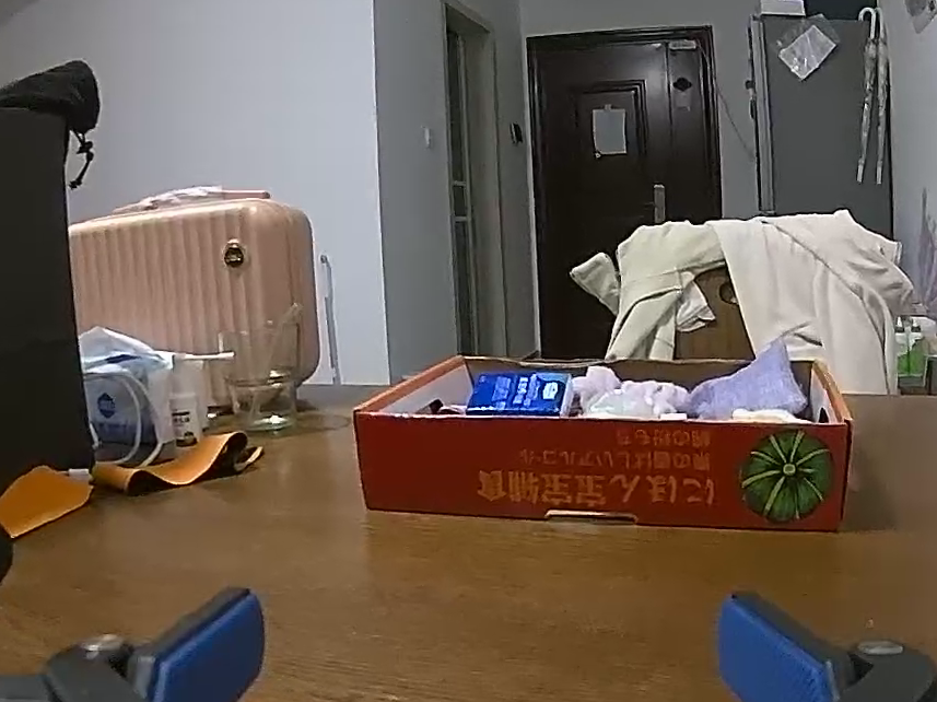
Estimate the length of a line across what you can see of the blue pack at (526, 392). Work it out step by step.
Physical span ≈ 7.4 cm
Edges: (472, 391), (566, 393)
Span in pixels = √((566 − 472)² + (393 − 391)²) = 94 px
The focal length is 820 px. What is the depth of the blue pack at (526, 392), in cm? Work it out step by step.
Depth = focal length × physical span ÷ span in pixels = 820 × 7.4 ÷ 94 = 64.6 cm
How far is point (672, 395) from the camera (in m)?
0.654
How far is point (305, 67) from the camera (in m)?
3.001
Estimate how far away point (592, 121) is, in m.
4.845
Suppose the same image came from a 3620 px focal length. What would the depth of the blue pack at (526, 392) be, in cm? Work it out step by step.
Depth = focal length × physical span ÷ span in pixels = 3620 × 7.4 ÷ 94 = 285.0 cm
